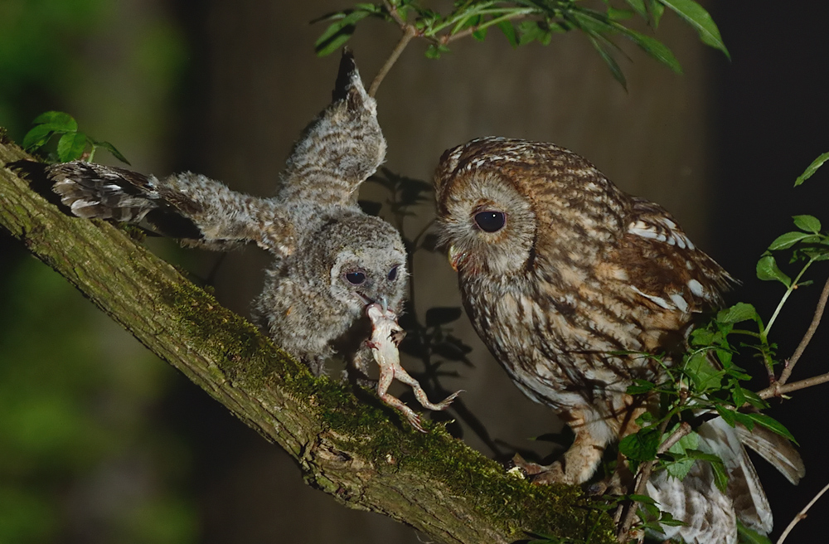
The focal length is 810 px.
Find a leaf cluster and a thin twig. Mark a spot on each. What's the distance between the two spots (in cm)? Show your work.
Leaf cluster: at (65, 139), depth ≈ 57.8 cm
Thin twig: at (392, 58), depth ≈ 62.1 cm
Difference across the image ≈ 24.1 cm
Depth difference = 62.1 − 57.8 = 4.3 cm
Straight-line distance = √(difference across the image² + depth difference²) = √(24.1² + 4.3²) = 24.5 cm
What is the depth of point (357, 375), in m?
0.668
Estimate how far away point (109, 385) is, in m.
0.815
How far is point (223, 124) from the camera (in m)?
0.818
